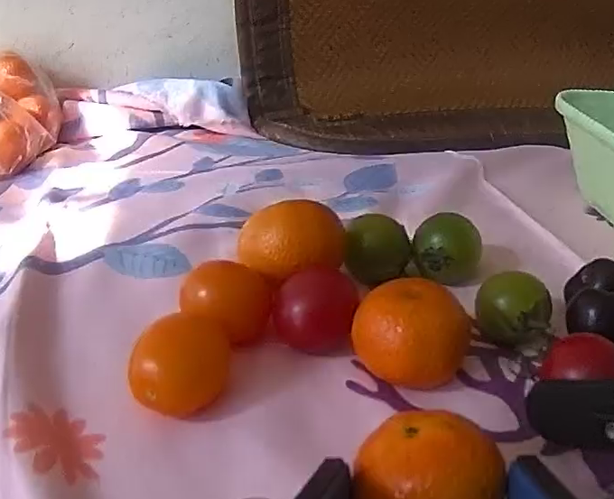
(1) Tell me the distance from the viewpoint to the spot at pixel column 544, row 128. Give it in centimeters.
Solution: ~43.4 cm
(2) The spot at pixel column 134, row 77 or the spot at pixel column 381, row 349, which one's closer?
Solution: the spot at pixel column 381, row 349
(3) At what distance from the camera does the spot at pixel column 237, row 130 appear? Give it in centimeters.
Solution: ~43.3 cm
